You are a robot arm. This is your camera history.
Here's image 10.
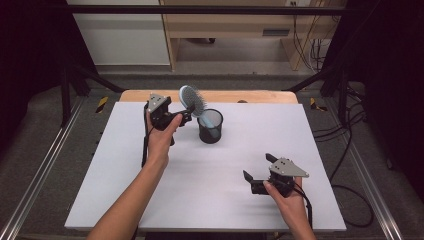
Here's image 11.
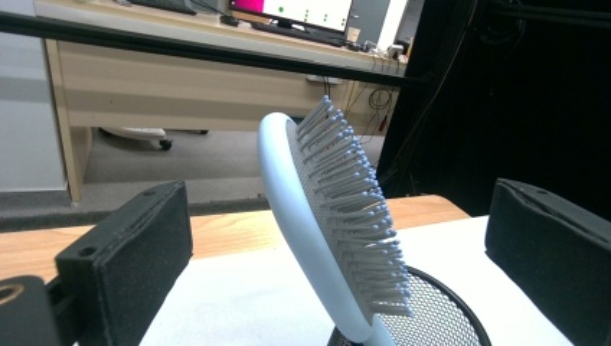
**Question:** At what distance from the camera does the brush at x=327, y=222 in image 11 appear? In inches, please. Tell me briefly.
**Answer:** Maybe 4.5 in.

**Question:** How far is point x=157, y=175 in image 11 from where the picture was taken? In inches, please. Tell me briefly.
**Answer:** Somewhere near 60.1 in.

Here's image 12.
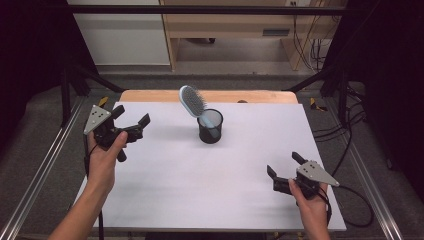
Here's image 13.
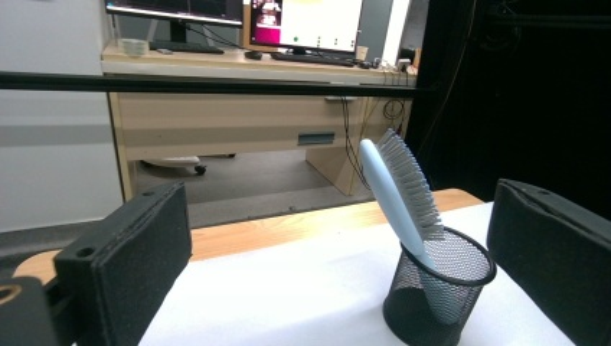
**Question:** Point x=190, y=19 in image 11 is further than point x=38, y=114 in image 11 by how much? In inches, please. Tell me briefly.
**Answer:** It's 6.1 in deeper.

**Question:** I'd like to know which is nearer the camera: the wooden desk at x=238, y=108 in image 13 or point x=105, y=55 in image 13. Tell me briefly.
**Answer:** Going with point x=105, y=55 in image 13.

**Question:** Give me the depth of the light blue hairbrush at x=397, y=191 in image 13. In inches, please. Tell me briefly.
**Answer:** Depth: 9.5 in.

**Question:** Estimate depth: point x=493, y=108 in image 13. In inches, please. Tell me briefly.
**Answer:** 56.0 in, roughly.

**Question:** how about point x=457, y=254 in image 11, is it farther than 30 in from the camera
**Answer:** no

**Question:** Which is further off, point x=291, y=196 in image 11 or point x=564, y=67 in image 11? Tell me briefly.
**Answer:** The more distant is point x=564, y=67 in image 11.

